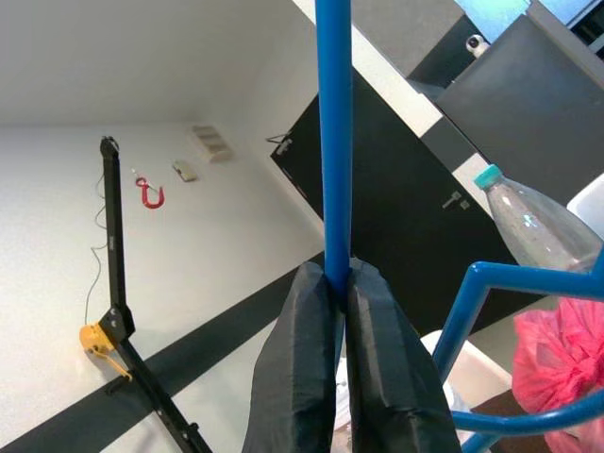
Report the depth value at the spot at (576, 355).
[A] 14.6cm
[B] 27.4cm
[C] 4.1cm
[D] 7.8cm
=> B
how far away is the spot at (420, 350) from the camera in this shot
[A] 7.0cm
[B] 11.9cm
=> A
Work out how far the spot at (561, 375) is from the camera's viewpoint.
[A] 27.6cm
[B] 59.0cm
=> A
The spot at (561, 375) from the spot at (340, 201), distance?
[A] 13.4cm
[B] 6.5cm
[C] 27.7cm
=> C
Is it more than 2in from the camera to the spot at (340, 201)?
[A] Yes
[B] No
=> A
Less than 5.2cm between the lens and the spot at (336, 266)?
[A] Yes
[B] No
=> B
